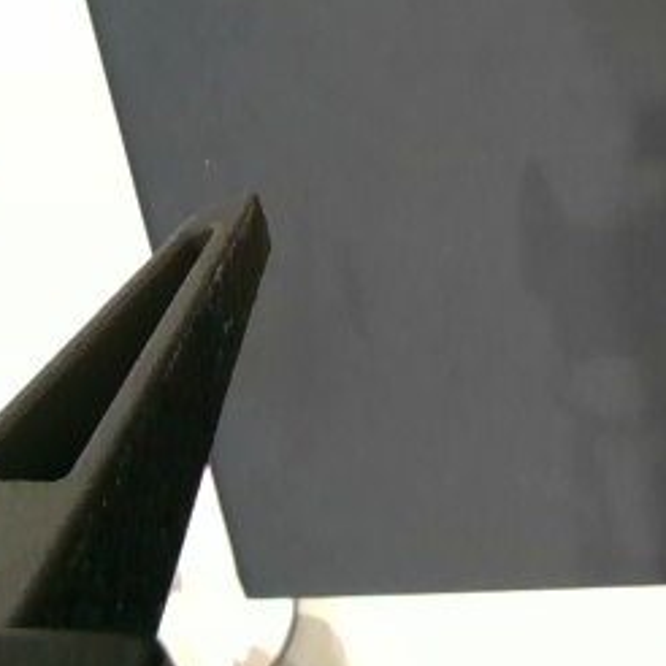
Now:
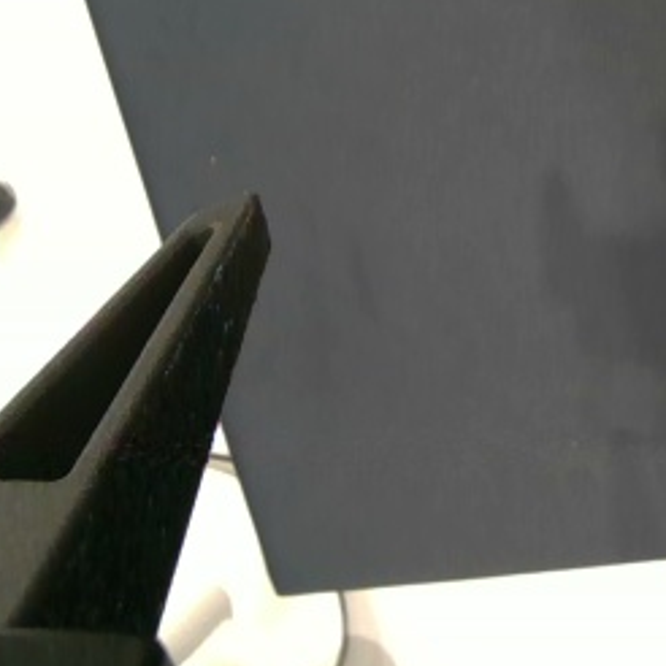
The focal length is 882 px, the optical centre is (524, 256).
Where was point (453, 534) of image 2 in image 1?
[427, 549]
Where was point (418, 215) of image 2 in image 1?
[414, 233]
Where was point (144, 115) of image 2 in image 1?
[139, 111]
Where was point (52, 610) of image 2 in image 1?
on the gripper
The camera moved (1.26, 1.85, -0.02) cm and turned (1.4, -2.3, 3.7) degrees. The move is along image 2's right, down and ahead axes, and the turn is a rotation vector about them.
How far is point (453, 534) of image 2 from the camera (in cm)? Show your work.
Match in image 1: (427, 549)
Lens distortion: small
With the camera's turn undone = (427, 549) rotated by (-1.4, 2.3, -3.7) degrees = (482, 577)
Disparity in y = 577 - 534 = 43 px
Pixels from centre = 577 - 256 = 321 px
Depth = (focal length * move down - pixels from centre * move ahead) / disparity = (882 * 1.85 - 321 * (-0.02)) / 43 = (1631.7 - (-6.42)) / 43 = 1638.12 / 43 = 38.1 cm
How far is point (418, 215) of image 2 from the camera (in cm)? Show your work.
Match in image 1: (414, 233)
Lens distortion: small
With the camera's turn undone = (414, 233) rotated by (-1.4, 2.3, -3.7) degrees = (449, 261)
Disparity in y = 261 - 215 = 46 px
Pixels from centre = 261 - 256 = 5 px
Depth = (focal length * move down - pixels from centre * move ahead) / disparity = (882 * 1.85 - 5 * (-0.02)) / 46 = (1631.7 - (-0.1)) / 46 = 1631.8 / 46 = 35.5 cm
